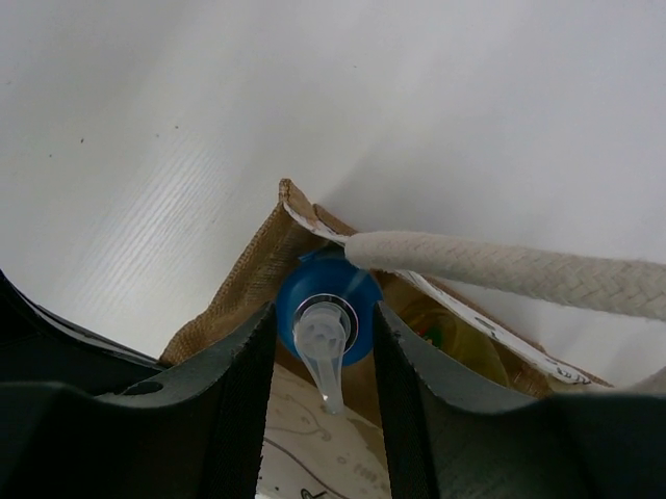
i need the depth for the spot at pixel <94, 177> 34.0 cm
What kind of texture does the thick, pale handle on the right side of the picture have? A woven, rope-like texture
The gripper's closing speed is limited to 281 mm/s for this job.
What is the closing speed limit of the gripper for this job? 281 mm/s
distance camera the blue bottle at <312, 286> 19.2 cm
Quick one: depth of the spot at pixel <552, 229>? 32.6 cm
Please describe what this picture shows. The picture shows two dark gripper fingers above an open brown bag with a pale handle, which holds a blue bottle with a translucent nozzle and rests on a white surface.
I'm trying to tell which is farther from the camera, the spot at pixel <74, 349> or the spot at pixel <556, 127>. the spot at pixel <556, 127>
